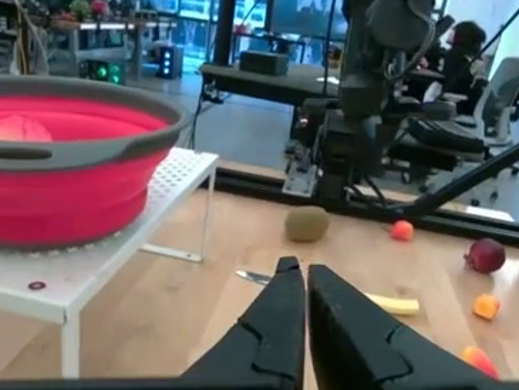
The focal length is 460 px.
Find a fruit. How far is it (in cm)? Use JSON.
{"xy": [485, 258], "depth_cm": 64.7}
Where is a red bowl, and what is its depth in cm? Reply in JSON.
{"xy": [17, 194], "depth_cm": 24.5}
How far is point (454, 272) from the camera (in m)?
0.645
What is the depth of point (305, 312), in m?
0.082
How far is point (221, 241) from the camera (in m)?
0.641
